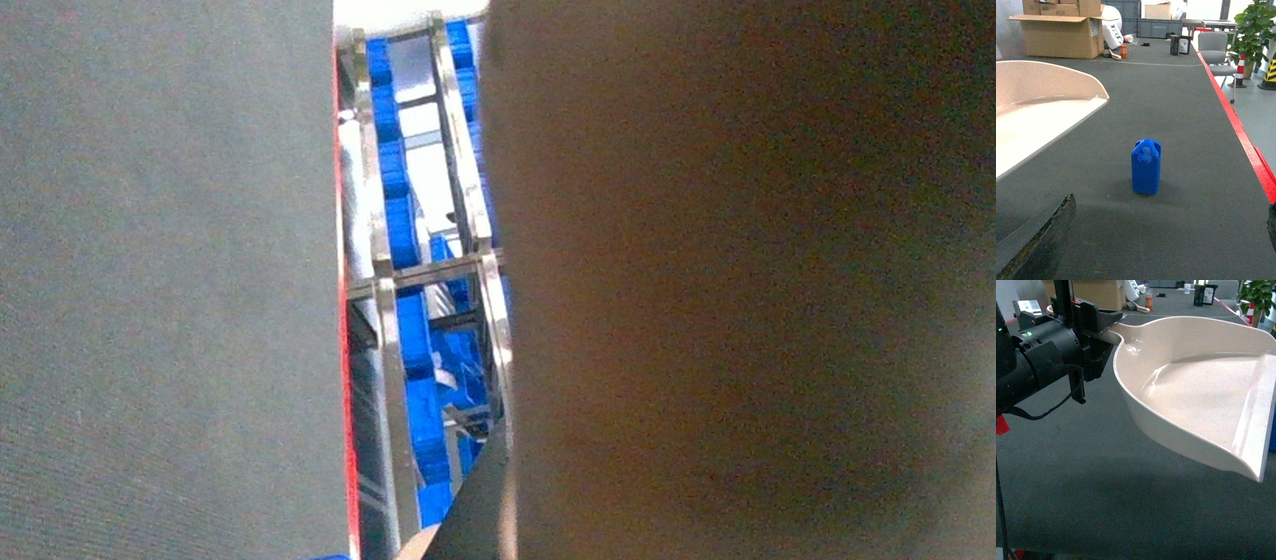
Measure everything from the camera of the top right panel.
Input: What's the fingertip-to-target distance if the target is the tray seen at [1019, 116] (mm)? Just the number.
Output: 315
